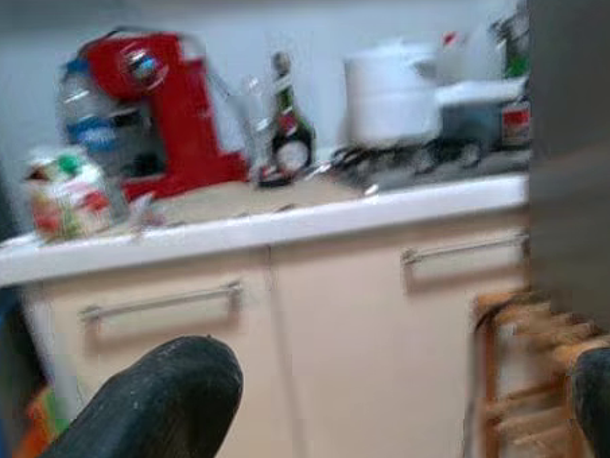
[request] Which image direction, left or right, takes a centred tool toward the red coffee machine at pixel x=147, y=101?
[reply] Left.
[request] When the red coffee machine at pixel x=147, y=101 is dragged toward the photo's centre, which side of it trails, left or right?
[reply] Left.
